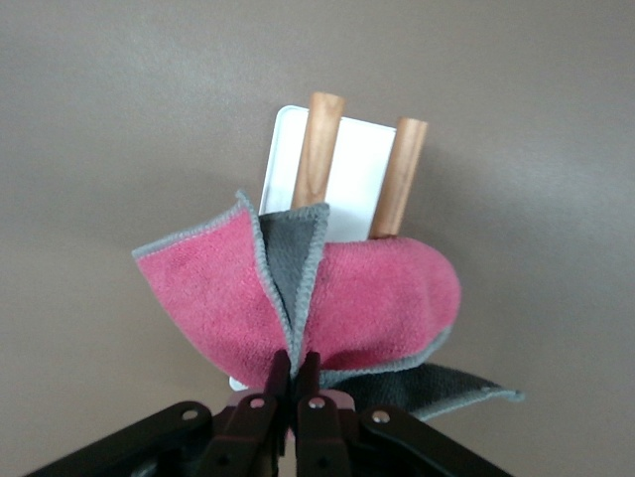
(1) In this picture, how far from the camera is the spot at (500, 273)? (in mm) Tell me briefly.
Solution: 313 mm.
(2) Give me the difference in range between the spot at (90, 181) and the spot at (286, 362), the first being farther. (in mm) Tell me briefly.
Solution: I'd say 147 mm.
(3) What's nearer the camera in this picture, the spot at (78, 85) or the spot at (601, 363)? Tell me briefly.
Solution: The spot at (78, 85) is nearer.
